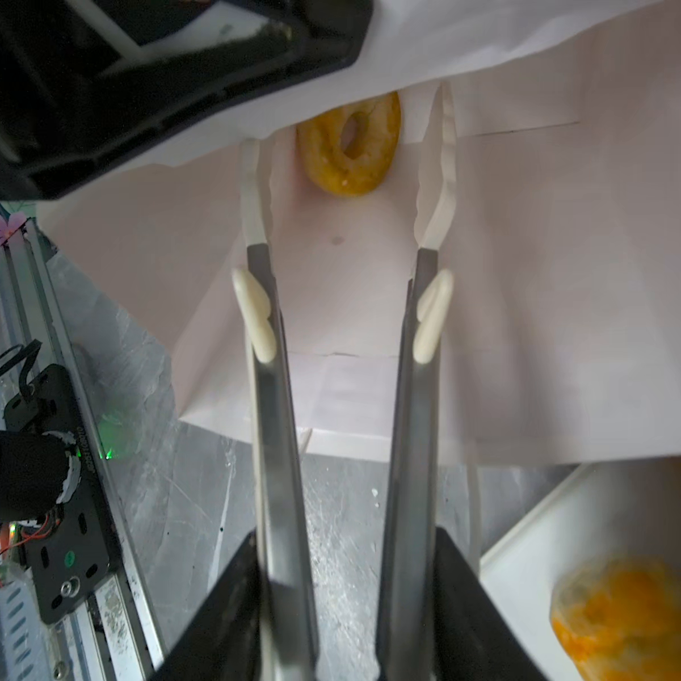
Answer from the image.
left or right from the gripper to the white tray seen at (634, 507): right
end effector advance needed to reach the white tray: 79 mm
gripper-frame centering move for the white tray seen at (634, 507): right by 157 mm; down by 84 mm
